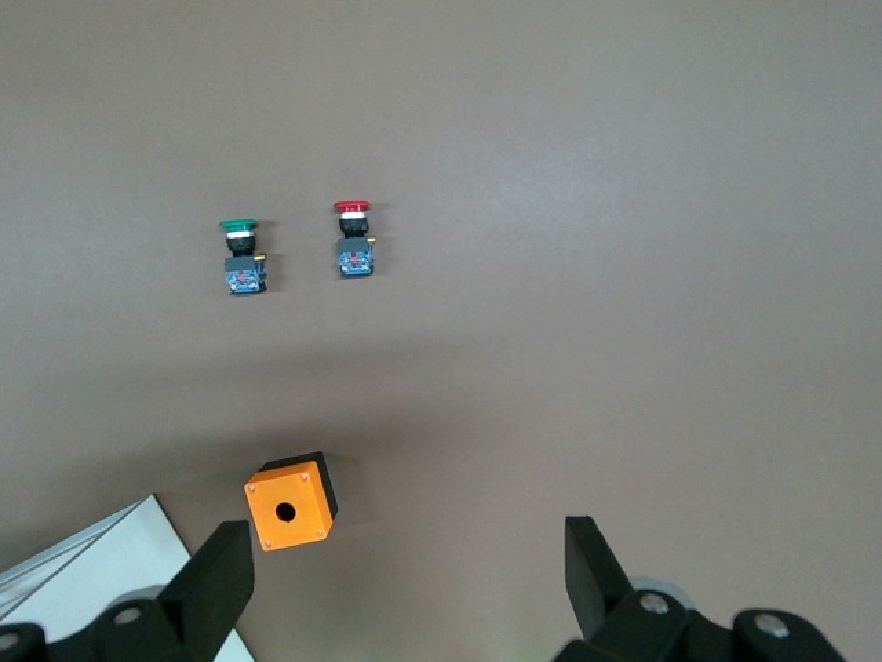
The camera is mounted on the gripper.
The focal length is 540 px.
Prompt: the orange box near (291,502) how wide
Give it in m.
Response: 0.086

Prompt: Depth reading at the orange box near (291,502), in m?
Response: 0.564

